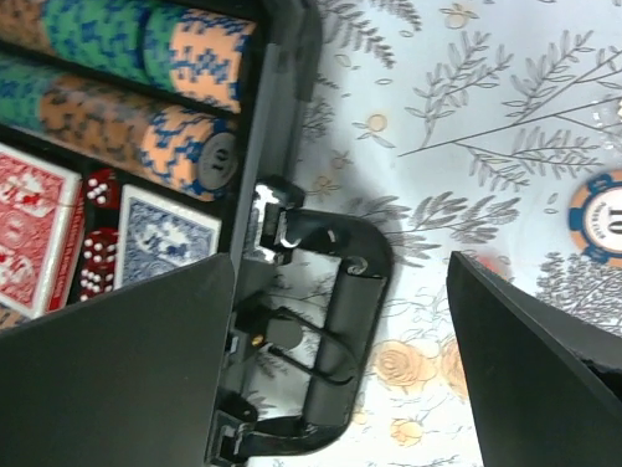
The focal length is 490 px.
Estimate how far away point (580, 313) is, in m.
0.213
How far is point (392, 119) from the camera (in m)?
0.226
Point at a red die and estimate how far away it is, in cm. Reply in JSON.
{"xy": [103, 194], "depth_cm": 26.6}
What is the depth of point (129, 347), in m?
0.079
